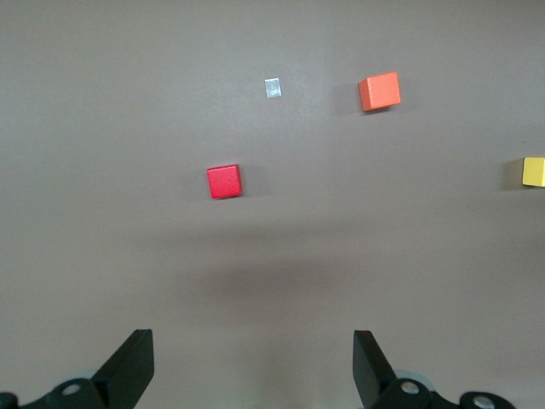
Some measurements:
Could you estimate how far the point at (514, 173) is from the camera?
[1] 62.0 cm [2] 97.1 cm
1

If you stretched a string from the point at (409, 182) straight to the point at (127, 240), how long would it be?
[1] 52.3 cm [2] 97.0 cm
1

How far away from the viewer does the point at (388, 365) sit?
[1] 11.9 cm [2] 26.1 cm
1

For this image, determine the depth of the point at (215, 269).
[1] 120.5 cm [2] 33.0 cm [3] 63.1 cm [4] 230.2 cm
3

Next, the distance between the point at (388, 365) and the point at (514, 173).
[1] 19.5 cm [2] 65.6 cm [3] 35.8 cm [4] 120.2 cm
2

Kindly provide the distance between the point at (260, 345) and the point at (215, 269).
[1] 17.8 cm [2] 10.8 cm [3] 6.6 cm [4] 29.2 cm
1

Does the point at (260, 345) fall at a range of less than 140 cm from the camera?
[1] No [2] Yes
2

So is the point at (127, 240) further from the camera than 130 cm, would you say?
[1] No [2] Yes
1

